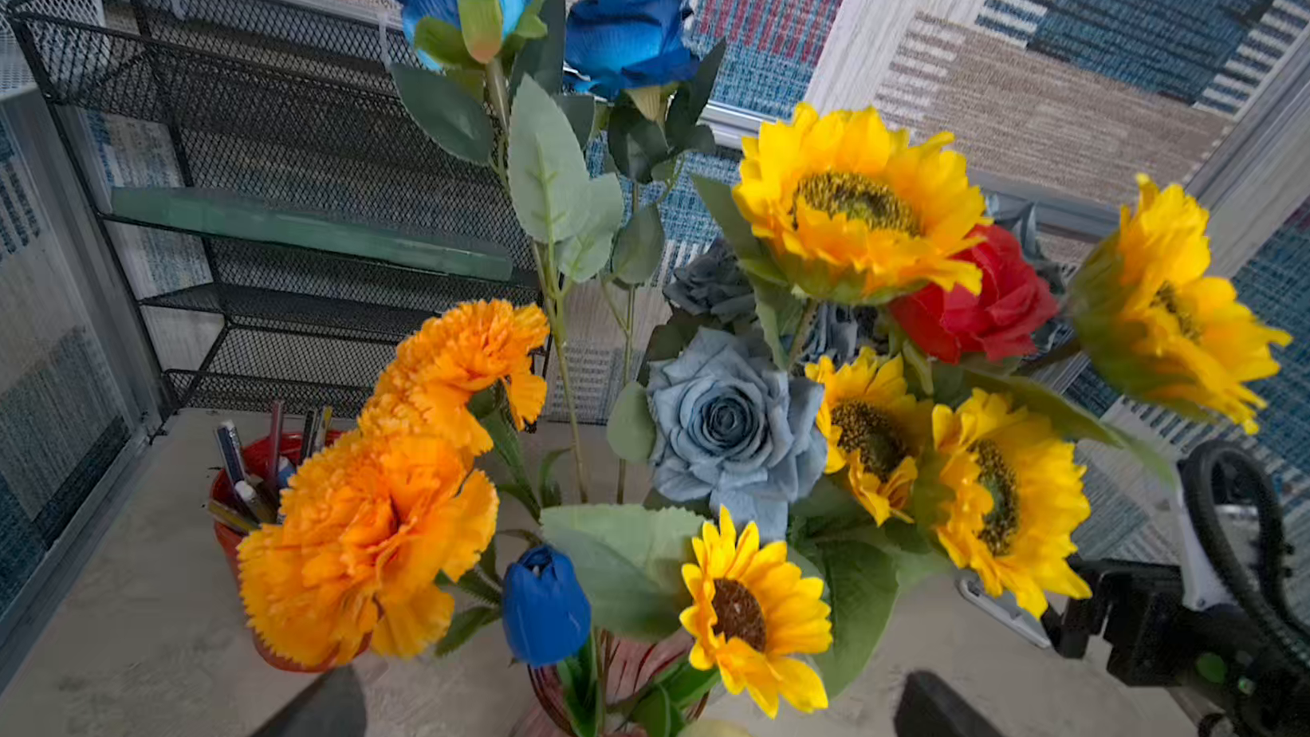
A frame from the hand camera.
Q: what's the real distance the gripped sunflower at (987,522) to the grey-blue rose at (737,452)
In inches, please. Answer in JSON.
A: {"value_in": 4.4}
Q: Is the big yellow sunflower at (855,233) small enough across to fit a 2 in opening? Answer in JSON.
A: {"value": false}
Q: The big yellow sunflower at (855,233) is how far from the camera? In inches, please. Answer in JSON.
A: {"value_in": 6.7}
